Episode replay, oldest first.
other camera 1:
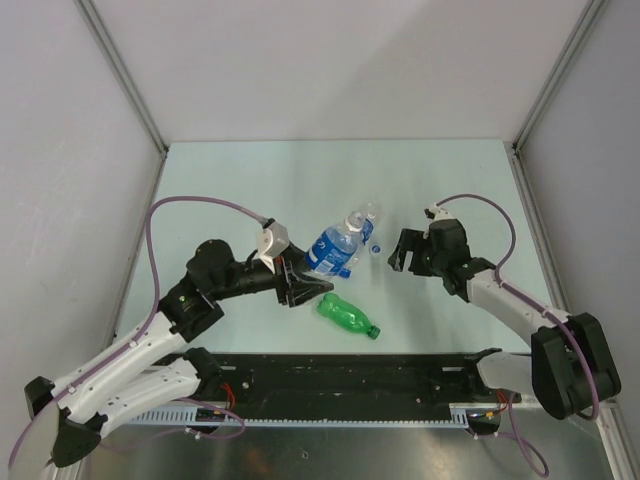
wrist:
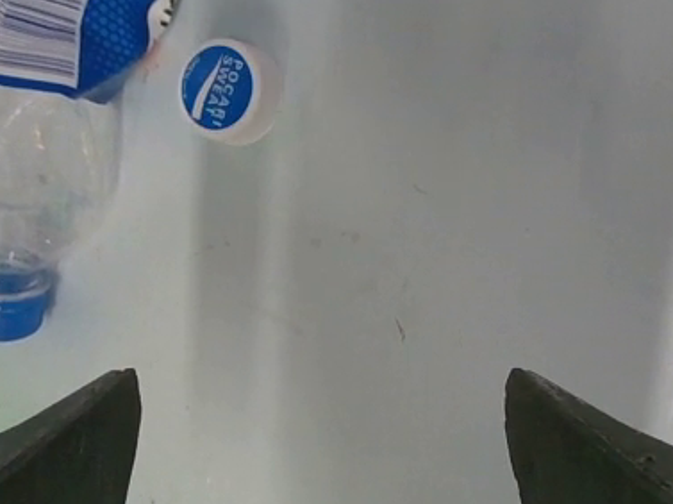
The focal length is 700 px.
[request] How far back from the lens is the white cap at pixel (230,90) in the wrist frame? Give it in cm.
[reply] 20.8 cm
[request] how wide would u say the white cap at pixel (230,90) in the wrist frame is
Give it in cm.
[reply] 3.1 cm
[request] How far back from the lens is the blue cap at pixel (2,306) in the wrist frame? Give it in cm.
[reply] 24.1 cm
